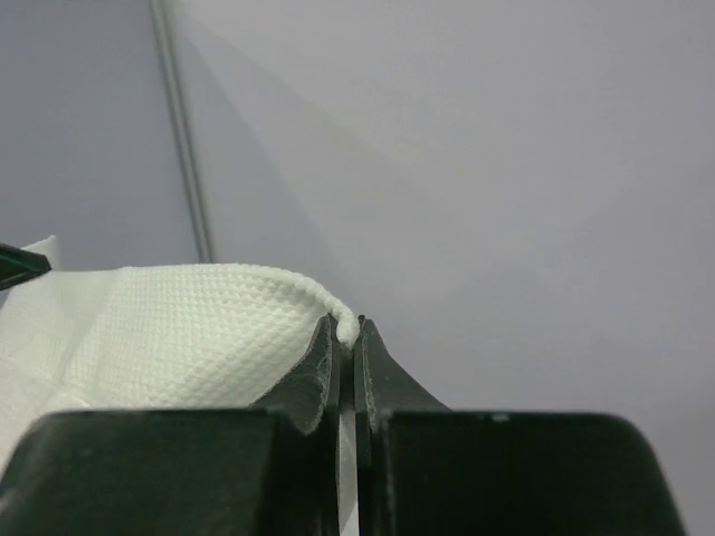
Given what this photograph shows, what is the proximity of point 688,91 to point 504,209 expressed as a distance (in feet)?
0.66

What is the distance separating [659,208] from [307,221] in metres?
0.49

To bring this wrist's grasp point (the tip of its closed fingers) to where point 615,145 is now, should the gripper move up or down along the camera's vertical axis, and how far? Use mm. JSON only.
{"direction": "up", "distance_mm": 143}

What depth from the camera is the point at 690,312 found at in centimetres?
43.0

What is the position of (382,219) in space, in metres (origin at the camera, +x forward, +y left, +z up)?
(0.633, -0.039, 0.072)

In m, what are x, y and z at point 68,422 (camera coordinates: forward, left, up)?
(0.034, 0.023, -0.012)

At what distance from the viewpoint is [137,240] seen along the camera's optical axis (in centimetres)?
83.4

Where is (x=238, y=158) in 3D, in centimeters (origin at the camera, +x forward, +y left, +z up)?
(79.0, 21.2, 20.1)

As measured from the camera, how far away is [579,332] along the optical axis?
0.51 metres

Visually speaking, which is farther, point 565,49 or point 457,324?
point 457,324

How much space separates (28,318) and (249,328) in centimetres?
22.0

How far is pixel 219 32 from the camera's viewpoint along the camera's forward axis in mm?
718

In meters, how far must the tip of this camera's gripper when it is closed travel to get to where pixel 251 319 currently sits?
0.05

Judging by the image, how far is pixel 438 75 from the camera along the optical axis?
51.6cm

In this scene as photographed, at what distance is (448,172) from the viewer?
0.55 meters

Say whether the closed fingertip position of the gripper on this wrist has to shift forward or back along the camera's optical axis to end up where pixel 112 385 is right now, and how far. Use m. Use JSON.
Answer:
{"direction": "forward", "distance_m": 0.069}

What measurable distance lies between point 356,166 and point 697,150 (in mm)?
394

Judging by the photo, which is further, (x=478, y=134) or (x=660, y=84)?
(x=478, y=134)

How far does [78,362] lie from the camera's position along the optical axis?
24.5cm

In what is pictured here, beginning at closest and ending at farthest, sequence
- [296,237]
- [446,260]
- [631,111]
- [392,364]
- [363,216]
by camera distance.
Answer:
1. [392,364]
2. [631,111]
3. [446,260]
4. [363,216]
5. [296,237]

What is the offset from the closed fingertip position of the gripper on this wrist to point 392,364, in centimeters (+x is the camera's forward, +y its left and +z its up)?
(-4.6, -1.1, -0.2)

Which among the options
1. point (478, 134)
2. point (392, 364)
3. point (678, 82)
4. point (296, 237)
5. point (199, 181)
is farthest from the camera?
point (199, 181)

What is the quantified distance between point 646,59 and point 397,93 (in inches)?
10.60

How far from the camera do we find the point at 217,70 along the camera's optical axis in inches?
29.64

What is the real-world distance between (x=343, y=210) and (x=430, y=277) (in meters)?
0.17

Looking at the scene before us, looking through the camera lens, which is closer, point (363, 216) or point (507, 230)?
point (507, 230)

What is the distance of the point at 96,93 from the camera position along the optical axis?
731 millimetres
